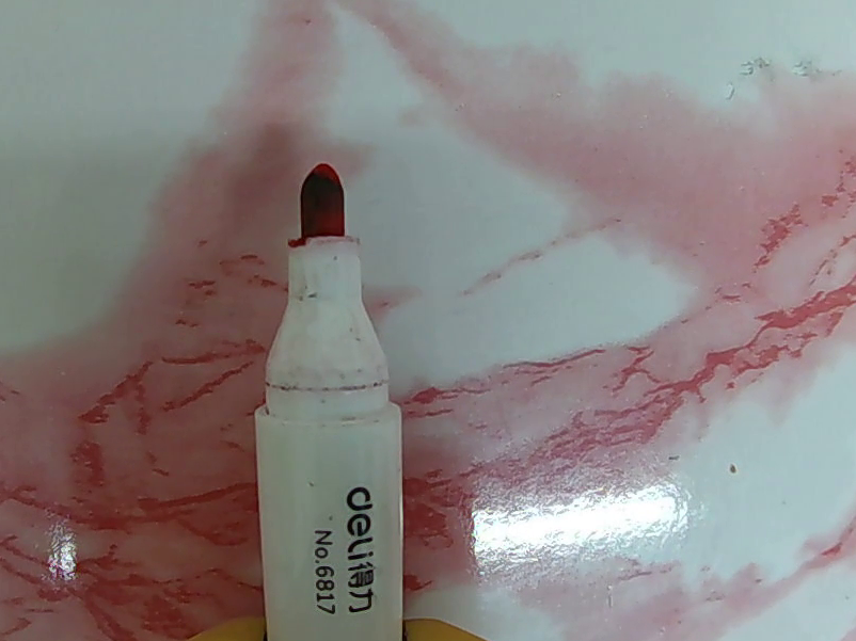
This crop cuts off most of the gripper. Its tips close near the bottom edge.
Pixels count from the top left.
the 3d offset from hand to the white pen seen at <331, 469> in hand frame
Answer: Right by 0.4 centimetres; up by 3.4 centimetres; back by 0.6 centimetres.
